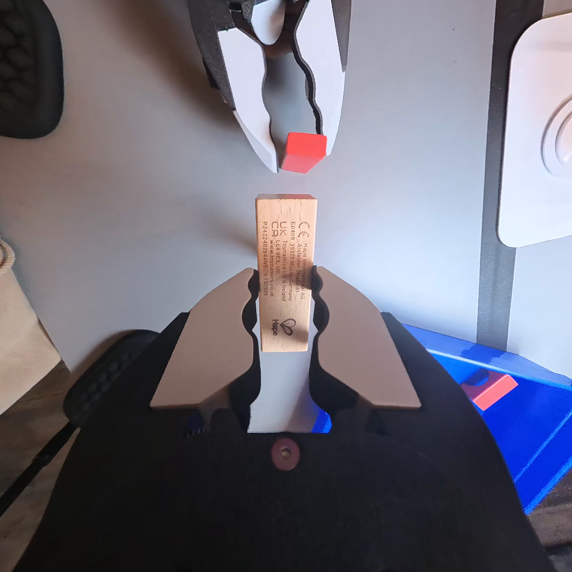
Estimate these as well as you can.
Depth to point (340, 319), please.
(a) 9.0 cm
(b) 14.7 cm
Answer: (a)
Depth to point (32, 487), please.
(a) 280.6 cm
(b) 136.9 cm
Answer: (b)
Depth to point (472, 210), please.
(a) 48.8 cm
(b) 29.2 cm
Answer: (b)
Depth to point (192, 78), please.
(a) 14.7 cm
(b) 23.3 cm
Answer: (b)
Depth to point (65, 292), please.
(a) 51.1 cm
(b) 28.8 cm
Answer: (b)
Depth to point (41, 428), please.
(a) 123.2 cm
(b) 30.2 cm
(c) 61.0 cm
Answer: (a)
